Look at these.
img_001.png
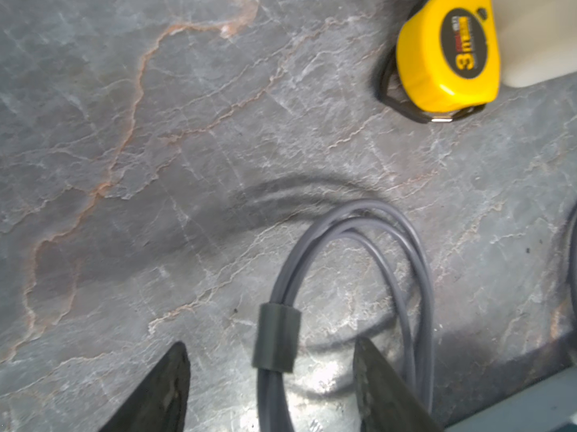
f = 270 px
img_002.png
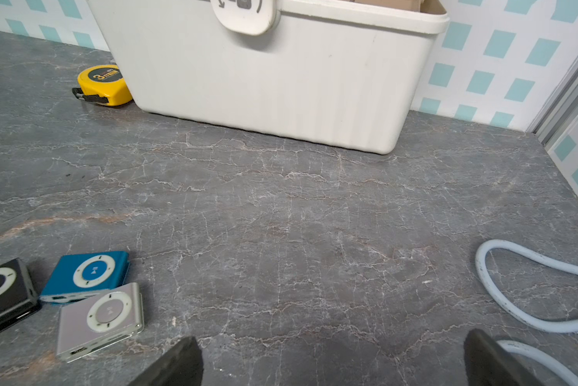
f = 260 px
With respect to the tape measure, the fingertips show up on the right side of the frame.
